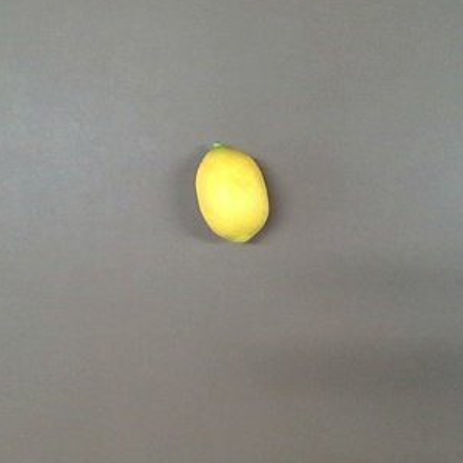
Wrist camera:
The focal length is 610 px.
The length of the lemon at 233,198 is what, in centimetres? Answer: 8.7 cm
